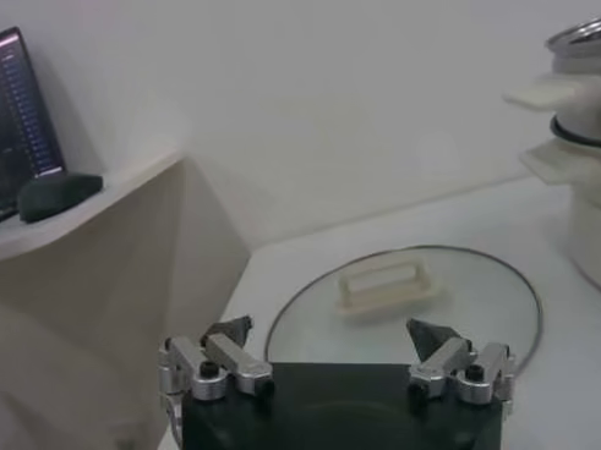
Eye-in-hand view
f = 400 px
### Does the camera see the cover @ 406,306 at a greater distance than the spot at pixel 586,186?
Yes.

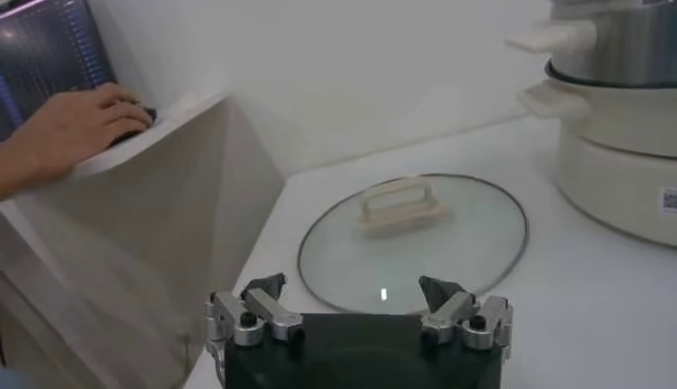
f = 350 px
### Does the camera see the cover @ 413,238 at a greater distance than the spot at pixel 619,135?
Yes.

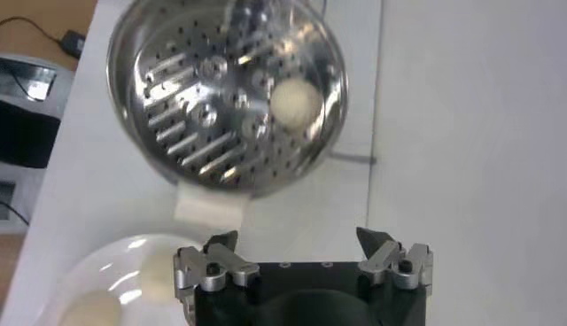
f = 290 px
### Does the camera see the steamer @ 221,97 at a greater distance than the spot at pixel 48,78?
No.

